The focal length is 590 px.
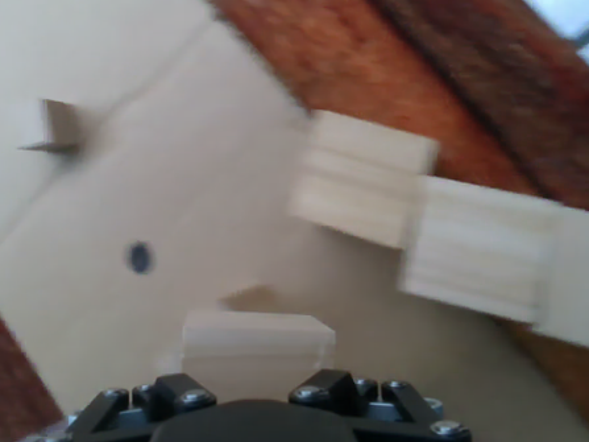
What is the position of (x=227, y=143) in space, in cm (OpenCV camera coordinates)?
(-4.4, -5.1, 39.0)

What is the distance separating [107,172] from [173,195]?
5.6 cm

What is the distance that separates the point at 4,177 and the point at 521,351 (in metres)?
0.382

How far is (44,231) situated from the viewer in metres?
0.441

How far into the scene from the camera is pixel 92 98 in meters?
0.420

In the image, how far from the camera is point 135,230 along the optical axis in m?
0.414

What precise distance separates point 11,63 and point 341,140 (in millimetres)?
285

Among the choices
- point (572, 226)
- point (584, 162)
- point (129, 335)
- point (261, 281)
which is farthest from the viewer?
point (129, 335)

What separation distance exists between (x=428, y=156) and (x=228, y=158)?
144 mm

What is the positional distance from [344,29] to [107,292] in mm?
244

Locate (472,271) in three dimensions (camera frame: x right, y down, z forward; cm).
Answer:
(8.5, 2.4, 29.1)

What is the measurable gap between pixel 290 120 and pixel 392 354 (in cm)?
15.6

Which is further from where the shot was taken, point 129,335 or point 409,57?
point 129,335

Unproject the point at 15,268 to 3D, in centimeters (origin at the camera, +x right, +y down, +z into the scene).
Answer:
(-21.7, 3.7, 45.3)

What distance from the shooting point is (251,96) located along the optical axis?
0.383 m

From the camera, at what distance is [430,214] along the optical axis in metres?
0.296

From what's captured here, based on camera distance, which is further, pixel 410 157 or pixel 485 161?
pixel 485 161

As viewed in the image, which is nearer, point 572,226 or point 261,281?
point 572,226

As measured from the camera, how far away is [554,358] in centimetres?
34.1

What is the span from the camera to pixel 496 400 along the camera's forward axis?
0.348m

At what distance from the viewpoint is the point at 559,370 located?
340mm

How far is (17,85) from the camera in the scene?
1.446ft

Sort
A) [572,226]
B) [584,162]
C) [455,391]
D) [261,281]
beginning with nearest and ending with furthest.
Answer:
[572,226]
[584,162]
[455,391]
[261,281]
